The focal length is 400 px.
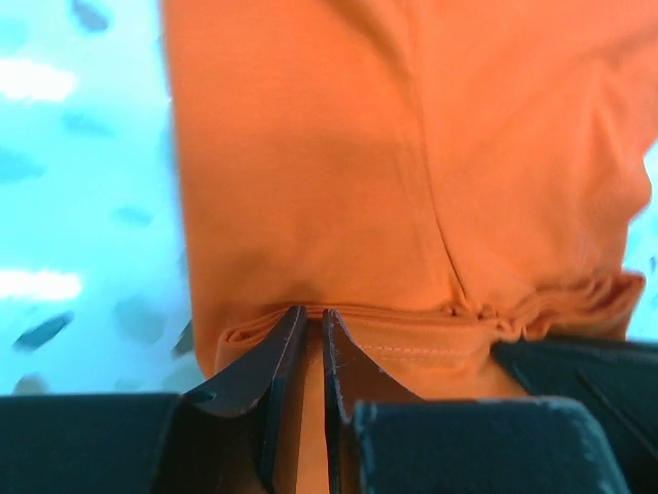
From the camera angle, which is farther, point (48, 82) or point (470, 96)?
point (470, 96)

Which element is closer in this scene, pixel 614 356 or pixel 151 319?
pixel 151 319

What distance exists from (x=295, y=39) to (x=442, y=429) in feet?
0.436

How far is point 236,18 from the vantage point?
0.408ft

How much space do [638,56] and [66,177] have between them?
25.1 centimetres

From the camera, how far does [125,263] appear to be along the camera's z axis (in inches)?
5.05

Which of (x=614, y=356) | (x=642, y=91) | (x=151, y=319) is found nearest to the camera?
(x=151, y=319)

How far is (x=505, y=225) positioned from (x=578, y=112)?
0.211 ft

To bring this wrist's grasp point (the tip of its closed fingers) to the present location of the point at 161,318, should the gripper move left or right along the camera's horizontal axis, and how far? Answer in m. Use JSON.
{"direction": "left", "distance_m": 0.051}

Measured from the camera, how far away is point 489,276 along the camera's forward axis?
0.580 ft

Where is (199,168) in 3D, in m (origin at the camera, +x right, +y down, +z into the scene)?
(-0.044, -0.026, 0.129)

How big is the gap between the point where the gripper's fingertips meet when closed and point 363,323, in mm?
22

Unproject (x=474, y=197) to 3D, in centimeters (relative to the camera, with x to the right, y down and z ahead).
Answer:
(5.9, -2.3, 17.1)

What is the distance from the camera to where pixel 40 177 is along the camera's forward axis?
0.374ft

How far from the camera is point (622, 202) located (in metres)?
0.198

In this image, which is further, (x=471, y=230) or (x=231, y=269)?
(x=471, y=230)

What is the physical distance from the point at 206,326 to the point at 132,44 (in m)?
0.091

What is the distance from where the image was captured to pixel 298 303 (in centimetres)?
15.0

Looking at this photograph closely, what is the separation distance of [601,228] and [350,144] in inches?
5.63

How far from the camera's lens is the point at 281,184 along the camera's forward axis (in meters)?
0.139

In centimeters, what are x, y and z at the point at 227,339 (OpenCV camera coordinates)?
(-3.8, 3.1, 14.0)

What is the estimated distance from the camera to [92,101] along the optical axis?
11.5 centimetres

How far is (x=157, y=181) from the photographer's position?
0.127 metres

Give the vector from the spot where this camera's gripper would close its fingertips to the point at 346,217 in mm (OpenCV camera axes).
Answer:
(12, -37, 2)

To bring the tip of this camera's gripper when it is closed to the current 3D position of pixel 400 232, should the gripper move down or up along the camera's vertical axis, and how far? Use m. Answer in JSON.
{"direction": "up", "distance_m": 0.032}

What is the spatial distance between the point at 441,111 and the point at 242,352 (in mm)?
117

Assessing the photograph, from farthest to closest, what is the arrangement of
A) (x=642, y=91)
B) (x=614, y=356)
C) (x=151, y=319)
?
1. (x=642, y=91)
2. (x=614, y=356)
3. (x=151, y=319)
